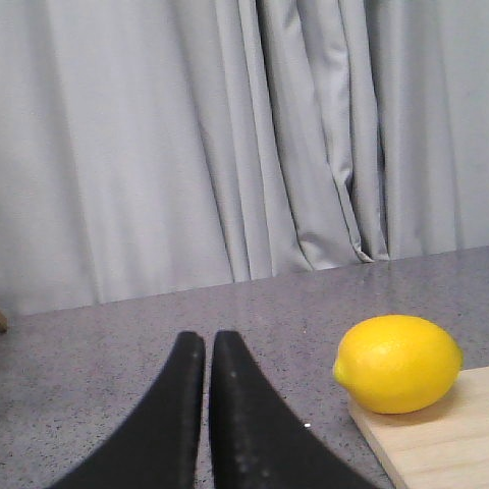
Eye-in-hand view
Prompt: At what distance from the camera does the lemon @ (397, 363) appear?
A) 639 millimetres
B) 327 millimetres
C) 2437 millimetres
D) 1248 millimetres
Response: B

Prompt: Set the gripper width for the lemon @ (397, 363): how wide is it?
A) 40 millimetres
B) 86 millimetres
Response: B

